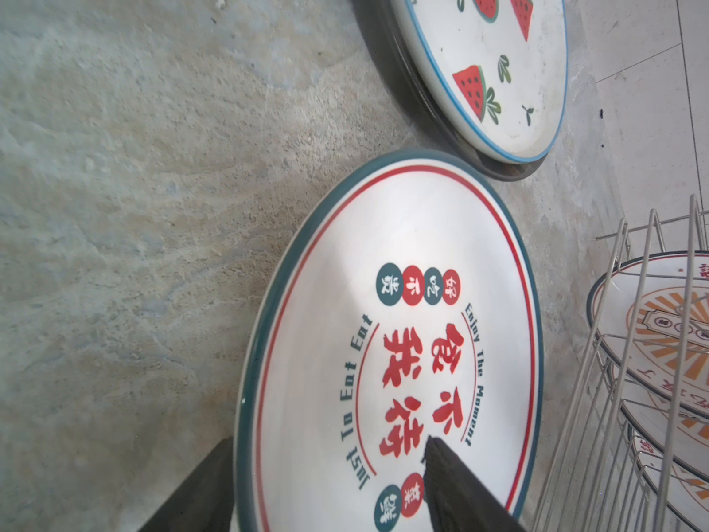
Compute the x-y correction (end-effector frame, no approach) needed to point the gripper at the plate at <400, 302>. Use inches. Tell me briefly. Shift 1.4 in right and 0.7 in up.
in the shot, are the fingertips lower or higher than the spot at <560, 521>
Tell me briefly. The fingertips are higher in the shot.
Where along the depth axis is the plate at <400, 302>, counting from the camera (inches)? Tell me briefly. Roughly 5.6 in.
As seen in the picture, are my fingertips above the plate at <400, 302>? No.
